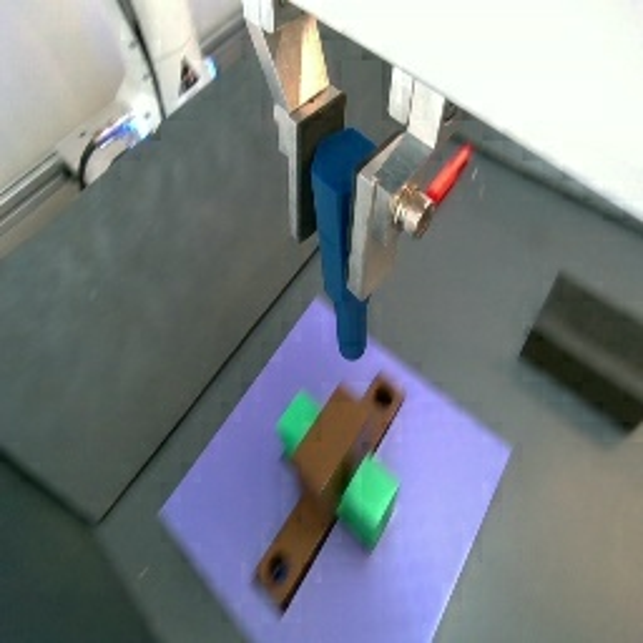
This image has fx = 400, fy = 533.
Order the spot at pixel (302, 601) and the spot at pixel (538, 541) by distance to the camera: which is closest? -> The spot at pixel (302, 601).
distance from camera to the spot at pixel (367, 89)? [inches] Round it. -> Approx. 23 in.
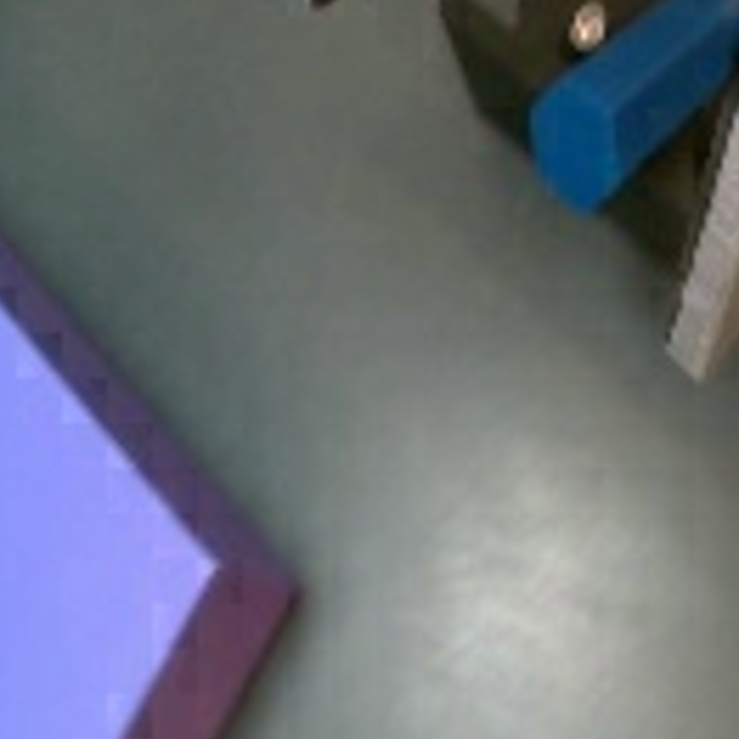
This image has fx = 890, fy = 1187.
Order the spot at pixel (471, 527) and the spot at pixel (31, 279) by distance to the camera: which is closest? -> The spot at pixel (471, 527).
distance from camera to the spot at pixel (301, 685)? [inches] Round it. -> Approx. 10 in.
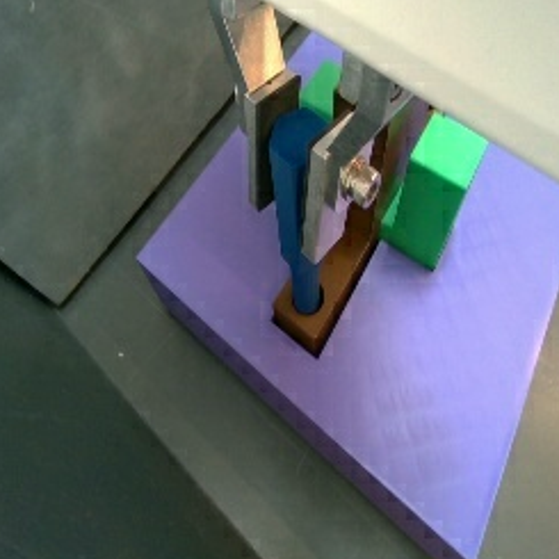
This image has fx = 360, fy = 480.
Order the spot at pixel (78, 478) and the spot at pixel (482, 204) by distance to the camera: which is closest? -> The spot at pixel (78, 478).
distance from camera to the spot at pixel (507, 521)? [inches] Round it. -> Approx. 8 in.
